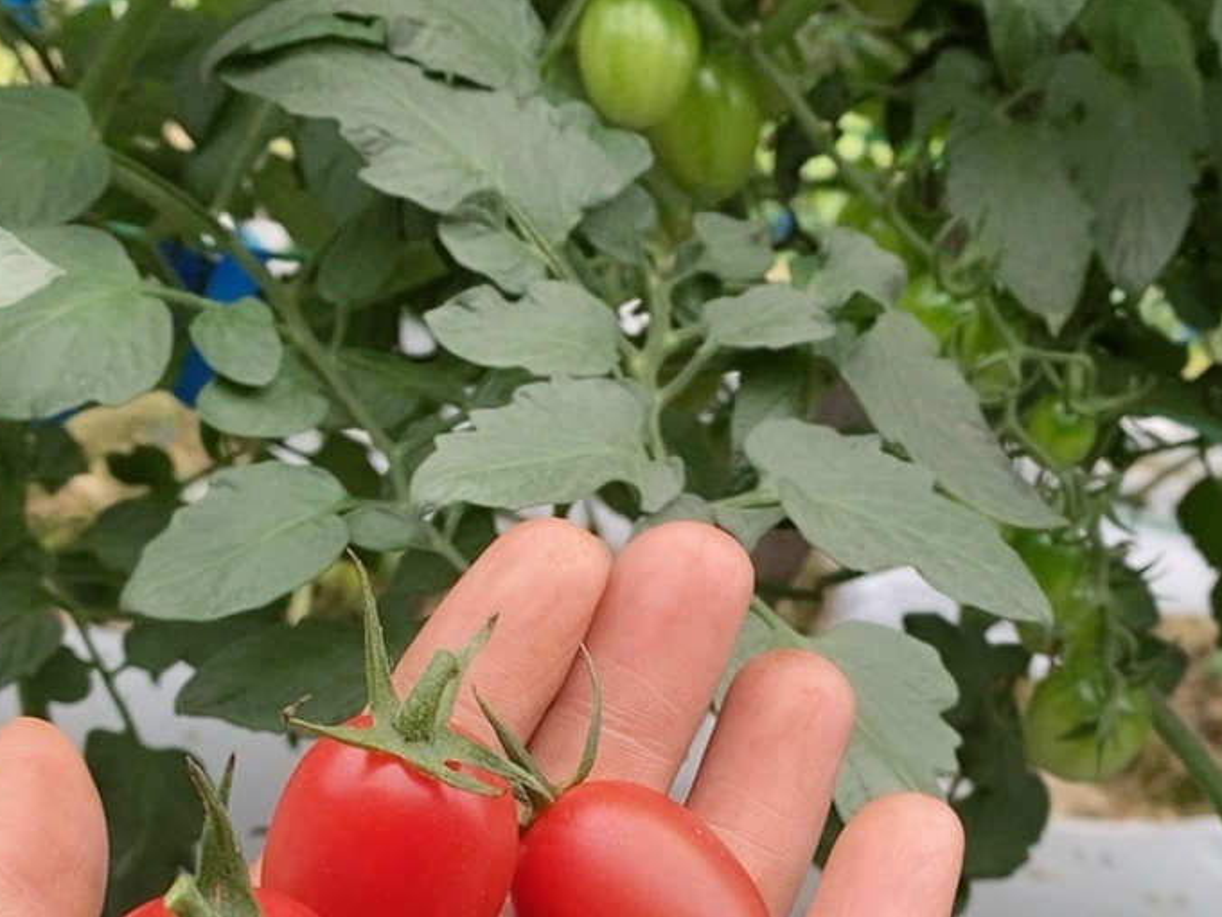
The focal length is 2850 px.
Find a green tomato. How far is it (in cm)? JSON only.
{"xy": [712, 128], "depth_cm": 47.2}
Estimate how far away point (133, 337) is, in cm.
40.5
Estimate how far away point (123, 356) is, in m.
0.402
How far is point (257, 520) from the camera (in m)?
0.400
